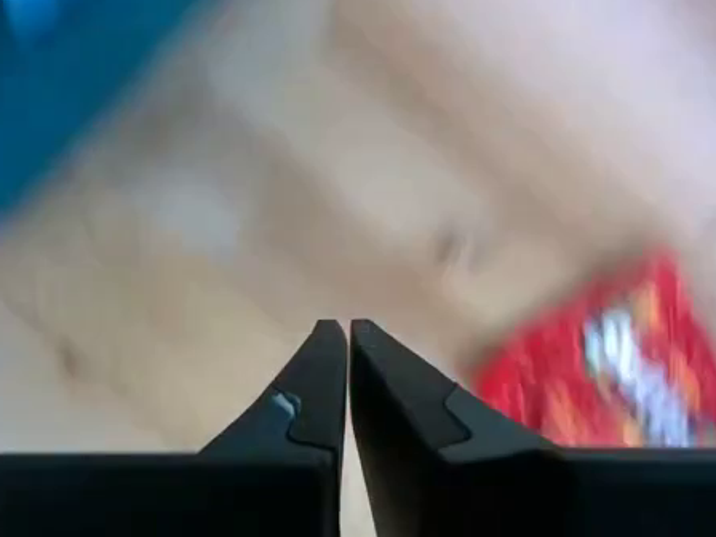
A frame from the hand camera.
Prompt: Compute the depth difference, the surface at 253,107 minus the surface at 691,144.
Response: My estimate is -2.2 cm.

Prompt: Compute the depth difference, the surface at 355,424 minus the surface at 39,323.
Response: My estimate is -5.3 cm.

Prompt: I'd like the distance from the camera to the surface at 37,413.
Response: Estimated at 15.4 cm.

